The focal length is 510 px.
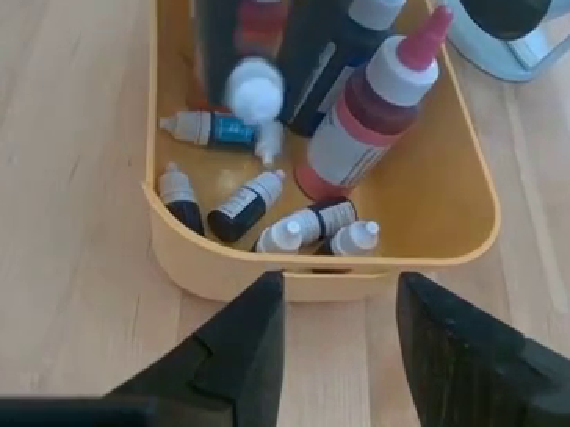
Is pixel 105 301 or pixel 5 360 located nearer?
pixel 5 360

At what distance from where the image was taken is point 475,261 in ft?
0.999

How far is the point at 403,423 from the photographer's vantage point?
23.9 centimetres

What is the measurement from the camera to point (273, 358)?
0.280 ft

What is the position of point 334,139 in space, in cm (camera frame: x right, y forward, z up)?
(2.4, 24.6, 3.5)

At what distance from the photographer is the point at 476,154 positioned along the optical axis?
0.741 feet

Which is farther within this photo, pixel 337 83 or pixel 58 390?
pixel 337 83

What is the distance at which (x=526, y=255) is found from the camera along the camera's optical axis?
32.2cm

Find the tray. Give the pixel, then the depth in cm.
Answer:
(420, 240), 25.2 cm

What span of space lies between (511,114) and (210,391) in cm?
38.8

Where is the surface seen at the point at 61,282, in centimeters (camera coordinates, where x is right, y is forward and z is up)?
(-9.6, 22.0, -3.0)

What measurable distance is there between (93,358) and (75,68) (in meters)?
0.158

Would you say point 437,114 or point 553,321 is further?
point 553,321

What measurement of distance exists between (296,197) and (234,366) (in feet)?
0.707

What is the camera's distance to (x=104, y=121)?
10.49 inches

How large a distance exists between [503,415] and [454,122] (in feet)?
0.648

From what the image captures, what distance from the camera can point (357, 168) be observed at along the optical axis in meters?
0.251

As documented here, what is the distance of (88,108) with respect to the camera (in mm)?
267
